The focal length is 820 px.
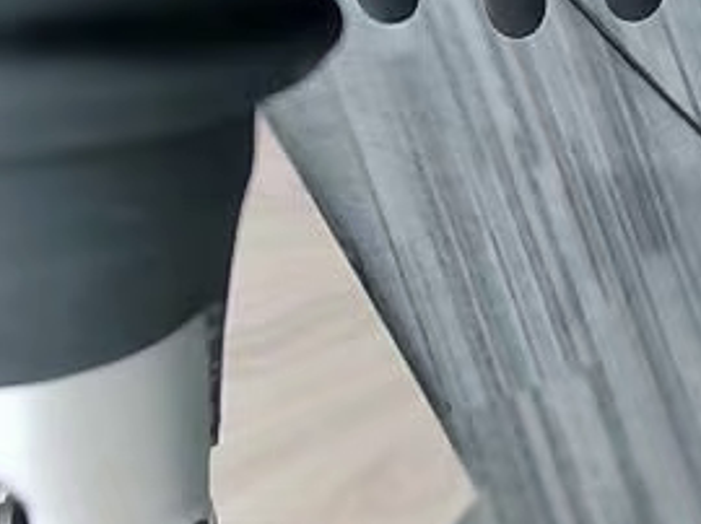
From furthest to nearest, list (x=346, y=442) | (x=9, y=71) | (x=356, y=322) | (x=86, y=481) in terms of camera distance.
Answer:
(x=356, y=322)
(x=346, y=442)
(x=86, y=481)
(x=9, y=71)

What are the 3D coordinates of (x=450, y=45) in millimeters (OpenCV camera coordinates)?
(79, -175, 643)

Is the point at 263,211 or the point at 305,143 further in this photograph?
the point at 305,143

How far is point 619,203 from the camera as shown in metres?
0.609

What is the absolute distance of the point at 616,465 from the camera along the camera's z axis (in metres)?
0.642

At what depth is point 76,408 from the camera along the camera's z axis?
7.2cm

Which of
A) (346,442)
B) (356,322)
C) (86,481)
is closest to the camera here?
(86,481)

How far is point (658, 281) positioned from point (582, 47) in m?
0.190

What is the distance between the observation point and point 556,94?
0.616 m

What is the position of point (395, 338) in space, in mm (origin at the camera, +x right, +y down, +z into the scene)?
(39, 63, 699)

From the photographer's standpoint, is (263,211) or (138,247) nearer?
(138,247)

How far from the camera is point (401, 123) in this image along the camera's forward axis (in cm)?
66.9

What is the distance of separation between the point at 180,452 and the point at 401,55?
0.612 meters

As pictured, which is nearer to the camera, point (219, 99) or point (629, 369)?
point (219, 99)

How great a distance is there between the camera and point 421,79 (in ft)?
2.153

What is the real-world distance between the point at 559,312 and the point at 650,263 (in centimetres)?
8.2

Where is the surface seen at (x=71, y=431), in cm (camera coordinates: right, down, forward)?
(-2.2, 1.4, 7.3)

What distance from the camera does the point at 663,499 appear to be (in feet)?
2.070

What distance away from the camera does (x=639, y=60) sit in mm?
587

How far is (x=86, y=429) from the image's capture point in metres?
0.073

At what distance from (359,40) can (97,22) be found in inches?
25.23

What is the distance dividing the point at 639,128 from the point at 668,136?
0.022 meters

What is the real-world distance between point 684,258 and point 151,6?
603mm
